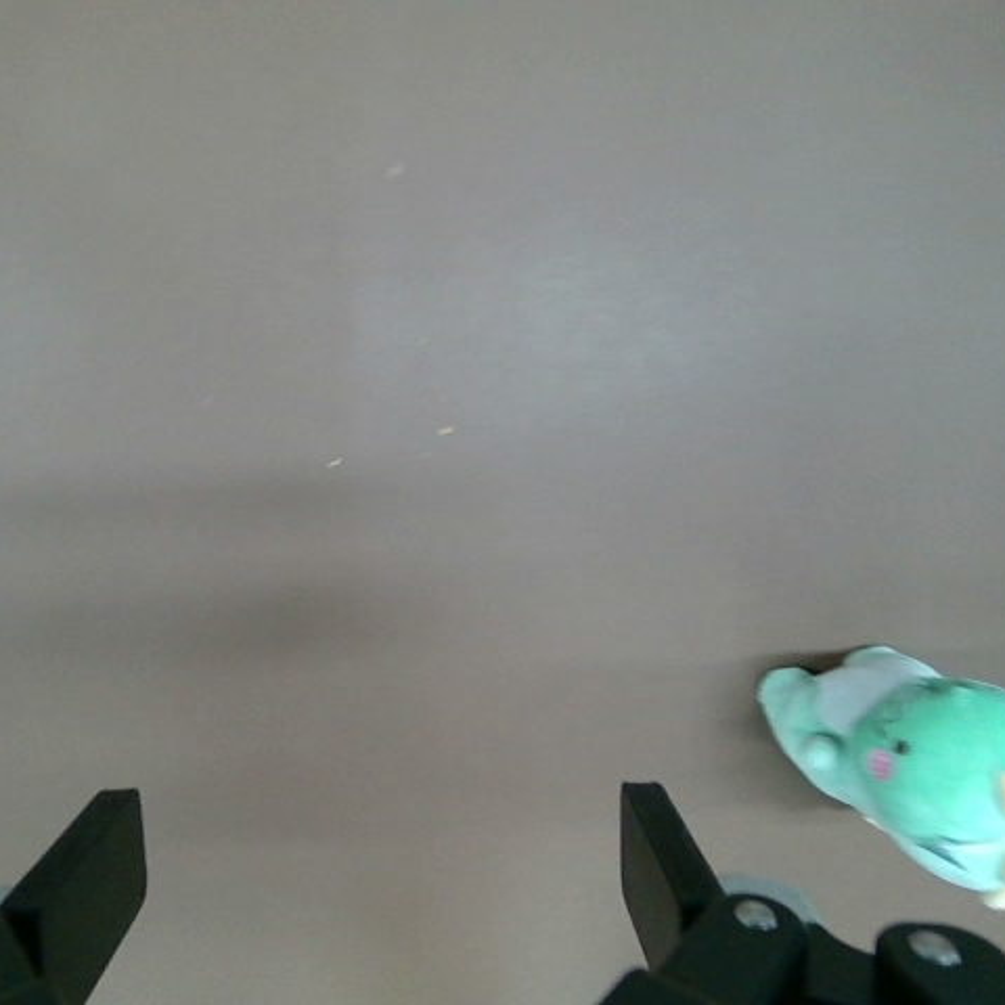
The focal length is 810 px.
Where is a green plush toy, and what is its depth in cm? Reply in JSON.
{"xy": [941, 758], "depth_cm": 42.5}
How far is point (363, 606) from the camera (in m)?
0.585
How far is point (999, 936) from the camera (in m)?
0.620
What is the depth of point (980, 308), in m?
0.553
